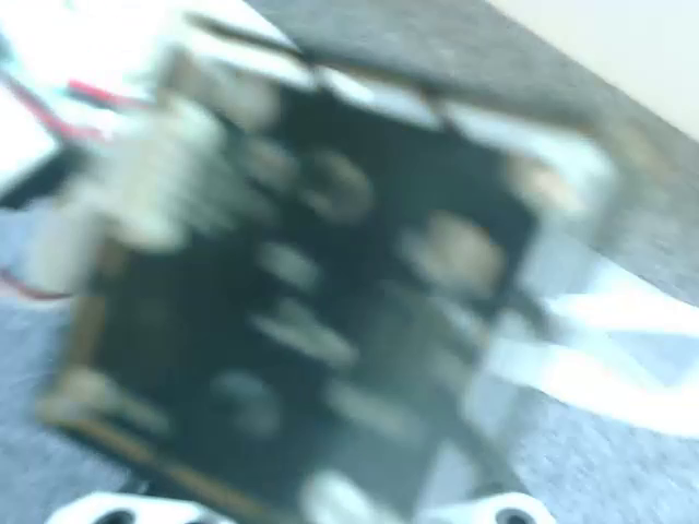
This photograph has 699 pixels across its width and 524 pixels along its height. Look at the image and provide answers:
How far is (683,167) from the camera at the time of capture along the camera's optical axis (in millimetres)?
438

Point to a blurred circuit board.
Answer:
(295, 295)

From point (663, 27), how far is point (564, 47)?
0.083 meters

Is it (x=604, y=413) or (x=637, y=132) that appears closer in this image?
(x=604, y=413)

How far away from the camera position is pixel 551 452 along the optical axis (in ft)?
0.901

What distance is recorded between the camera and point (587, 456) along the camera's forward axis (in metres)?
0.280

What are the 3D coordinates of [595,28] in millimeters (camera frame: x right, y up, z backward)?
(210, 211, -444)

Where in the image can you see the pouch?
(612,371)

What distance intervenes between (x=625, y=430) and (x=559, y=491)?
0.064 meters

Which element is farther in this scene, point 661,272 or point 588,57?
point 588,57

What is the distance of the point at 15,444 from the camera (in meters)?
0.210

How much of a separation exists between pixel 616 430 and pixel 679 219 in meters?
0.205

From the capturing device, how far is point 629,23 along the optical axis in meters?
0.428

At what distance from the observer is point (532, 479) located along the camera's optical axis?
26.5 centimetres

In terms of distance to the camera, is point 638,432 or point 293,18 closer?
point 638,432

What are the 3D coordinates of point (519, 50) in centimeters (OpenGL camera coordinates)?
(14.3, 19.3, -44.9)

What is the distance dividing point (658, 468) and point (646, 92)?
33.7cm

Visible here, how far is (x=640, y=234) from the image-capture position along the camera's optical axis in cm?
38.2

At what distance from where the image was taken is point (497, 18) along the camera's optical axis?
46.5 centimetres
